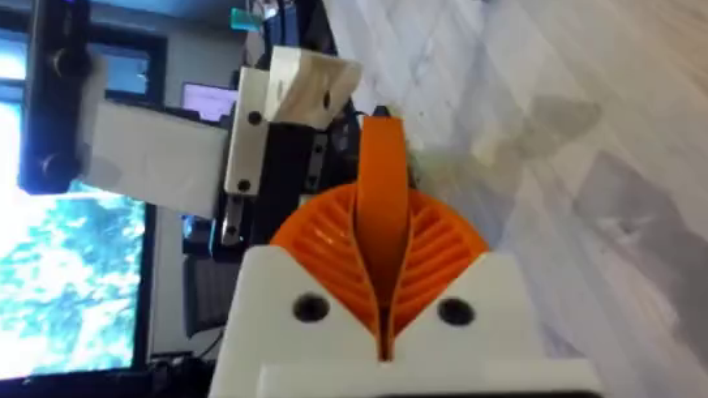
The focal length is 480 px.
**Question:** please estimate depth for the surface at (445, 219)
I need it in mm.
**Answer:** Approx. 151 mm

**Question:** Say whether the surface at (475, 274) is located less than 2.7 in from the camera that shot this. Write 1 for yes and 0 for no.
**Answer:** 0

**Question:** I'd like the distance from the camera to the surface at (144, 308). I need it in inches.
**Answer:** Approx. 88.7 in

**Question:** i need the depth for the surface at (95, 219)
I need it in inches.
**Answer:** Approx. 89.3 in

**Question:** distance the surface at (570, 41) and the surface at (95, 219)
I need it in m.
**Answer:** Approx. 2.395 m

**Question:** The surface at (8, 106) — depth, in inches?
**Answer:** Approx. 88.4 in

